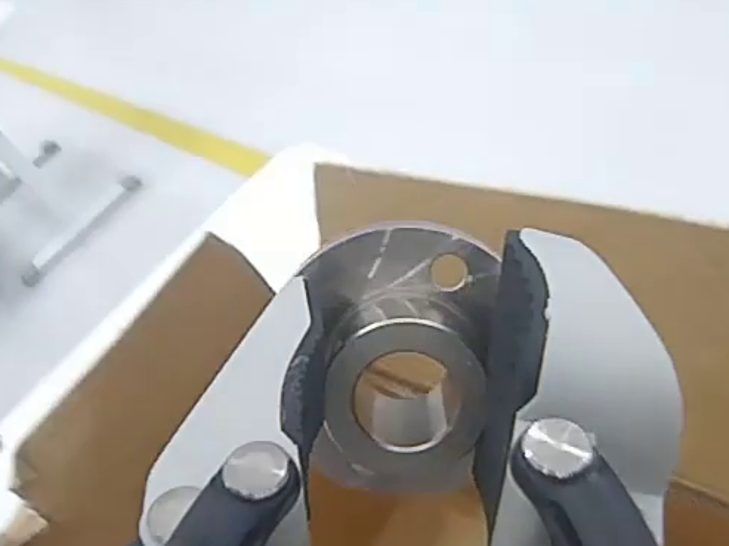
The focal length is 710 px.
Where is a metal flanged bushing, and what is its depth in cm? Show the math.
Pixel: (404, 298)
Endpoints: (379, 488), (405, 225)
Apparent size = sqrt((405 - 379)**2 + (488 - 225)**2) = 264 px
Actual size ~ 4.7 cm
Distance = focal length * actual size / apparent size = 710 * 4.7 / 264 = 12.6 cm
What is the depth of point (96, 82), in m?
2.819
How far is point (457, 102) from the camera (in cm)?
188.2
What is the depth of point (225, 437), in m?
0.094
